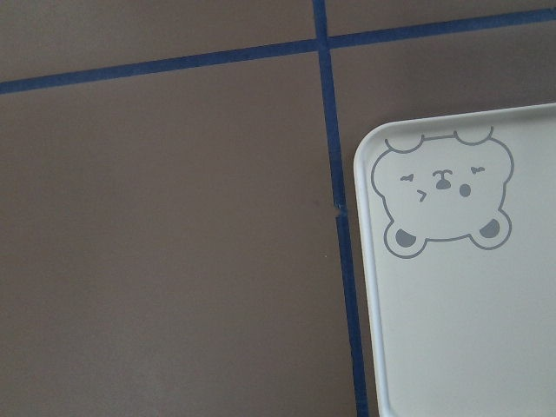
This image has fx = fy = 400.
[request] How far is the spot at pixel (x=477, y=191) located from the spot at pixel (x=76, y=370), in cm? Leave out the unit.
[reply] 37.5
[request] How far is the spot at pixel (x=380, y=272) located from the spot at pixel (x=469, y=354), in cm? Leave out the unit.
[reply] 10.0
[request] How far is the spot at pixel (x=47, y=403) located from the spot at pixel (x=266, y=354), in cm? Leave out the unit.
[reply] 20.3
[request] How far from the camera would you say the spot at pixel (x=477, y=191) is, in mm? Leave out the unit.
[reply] 326
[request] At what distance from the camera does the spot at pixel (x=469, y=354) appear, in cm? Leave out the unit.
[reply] 33.2
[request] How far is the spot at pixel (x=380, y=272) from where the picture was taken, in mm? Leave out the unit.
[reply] 333
